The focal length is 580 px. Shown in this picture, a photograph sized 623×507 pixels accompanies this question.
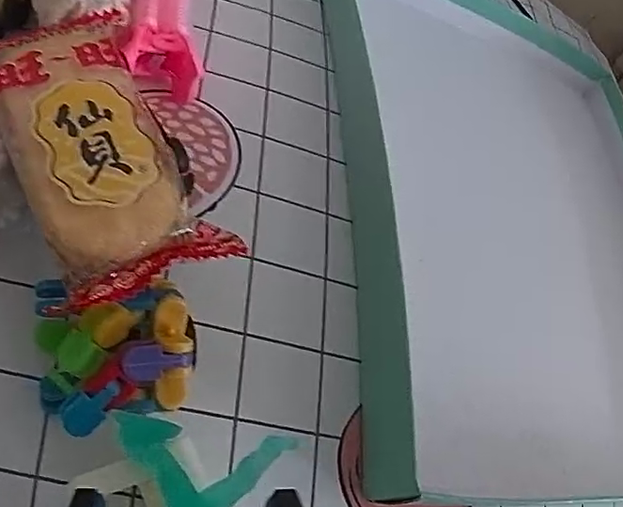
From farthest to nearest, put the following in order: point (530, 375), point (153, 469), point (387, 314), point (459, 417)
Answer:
point (530, 375)
point (459, 417)
point (387, 314)
point (153, 469)

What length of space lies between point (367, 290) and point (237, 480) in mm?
101

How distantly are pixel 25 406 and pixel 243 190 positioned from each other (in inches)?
4.47

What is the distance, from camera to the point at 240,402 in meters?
0.180

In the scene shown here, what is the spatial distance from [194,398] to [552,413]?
0.544ft

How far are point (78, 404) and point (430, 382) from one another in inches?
5.37

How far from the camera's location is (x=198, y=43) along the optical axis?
24.9 centimetres

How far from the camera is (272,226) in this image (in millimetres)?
217

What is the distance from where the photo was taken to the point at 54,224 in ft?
0.424

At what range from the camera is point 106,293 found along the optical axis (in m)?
0.133

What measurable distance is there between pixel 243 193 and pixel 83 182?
0.091 meters

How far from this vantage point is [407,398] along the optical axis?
0.173 metres

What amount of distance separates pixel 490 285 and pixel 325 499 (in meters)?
0.127

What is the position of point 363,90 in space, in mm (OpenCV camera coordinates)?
(24, -70, 242)

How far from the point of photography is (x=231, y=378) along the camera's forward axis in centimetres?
18.3

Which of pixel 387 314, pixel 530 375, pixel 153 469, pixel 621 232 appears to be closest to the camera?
pixel 153 469

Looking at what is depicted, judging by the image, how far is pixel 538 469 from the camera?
0.226 m

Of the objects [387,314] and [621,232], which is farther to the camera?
[621,232]

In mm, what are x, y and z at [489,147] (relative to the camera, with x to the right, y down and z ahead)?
(98, -60, 303)

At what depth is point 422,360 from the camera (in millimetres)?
219

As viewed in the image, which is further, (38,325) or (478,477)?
(478,477)

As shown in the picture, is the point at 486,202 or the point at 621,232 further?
the point at 621,232

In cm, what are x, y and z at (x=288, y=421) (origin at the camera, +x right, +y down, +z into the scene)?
(-0.7, 5.5, 18.5)
